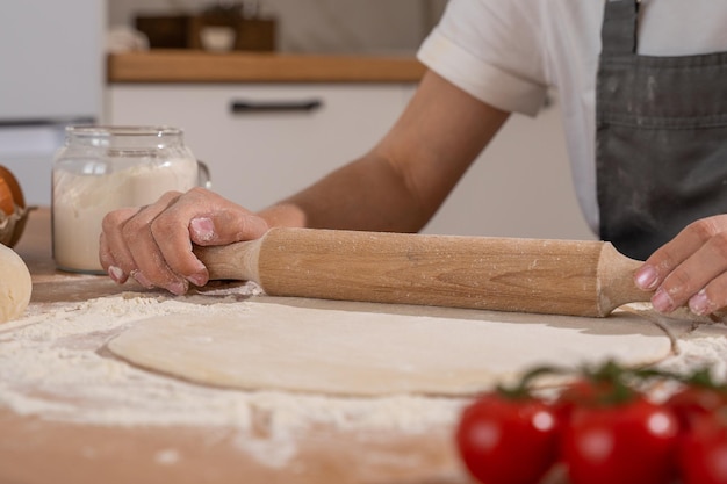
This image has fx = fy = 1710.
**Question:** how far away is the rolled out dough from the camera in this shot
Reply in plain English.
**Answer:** About 3.6 ft from the camera.

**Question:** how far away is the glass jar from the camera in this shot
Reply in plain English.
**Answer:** About 4.2 ft from the camera.

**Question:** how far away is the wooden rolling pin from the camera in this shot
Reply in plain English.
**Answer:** About 3.9 ft from the camera.

